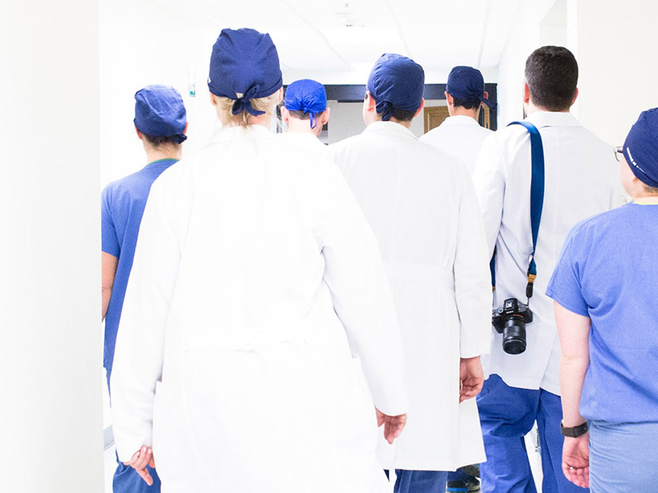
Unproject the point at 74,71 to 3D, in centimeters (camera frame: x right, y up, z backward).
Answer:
(-60, 41, -293)

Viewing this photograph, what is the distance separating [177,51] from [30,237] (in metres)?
5.89

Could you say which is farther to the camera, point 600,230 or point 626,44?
point 626,44

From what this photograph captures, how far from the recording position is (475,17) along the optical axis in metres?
8.44

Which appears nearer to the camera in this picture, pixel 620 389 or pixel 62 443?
pixel 620 389

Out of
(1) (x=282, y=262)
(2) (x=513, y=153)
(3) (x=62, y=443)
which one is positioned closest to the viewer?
(1) (x=282, y=262)

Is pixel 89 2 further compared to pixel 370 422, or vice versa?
pixel 89 2

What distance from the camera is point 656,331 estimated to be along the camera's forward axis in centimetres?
231

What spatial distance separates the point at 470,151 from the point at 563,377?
1.66 m

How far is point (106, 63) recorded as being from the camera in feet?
21.8

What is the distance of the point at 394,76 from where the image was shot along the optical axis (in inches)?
125

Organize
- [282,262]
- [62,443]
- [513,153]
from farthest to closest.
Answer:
[513,153]
[62,443]
[282,262]

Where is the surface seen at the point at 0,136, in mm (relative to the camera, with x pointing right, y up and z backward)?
(-661, 221, -2508)

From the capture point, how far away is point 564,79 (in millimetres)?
3501

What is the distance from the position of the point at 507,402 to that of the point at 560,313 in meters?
1.30

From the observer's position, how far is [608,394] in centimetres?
236

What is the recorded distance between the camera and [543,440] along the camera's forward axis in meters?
3.61

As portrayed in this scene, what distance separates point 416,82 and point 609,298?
1.09 m

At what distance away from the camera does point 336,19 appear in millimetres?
8580

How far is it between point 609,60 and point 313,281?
205 centimetres

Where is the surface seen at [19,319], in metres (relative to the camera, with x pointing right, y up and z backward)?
(-0.65, -0.16, -2.57)

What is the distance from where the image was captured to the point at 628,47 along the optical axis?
4.01m

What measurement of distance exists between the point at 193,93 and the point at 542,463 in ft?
18.7
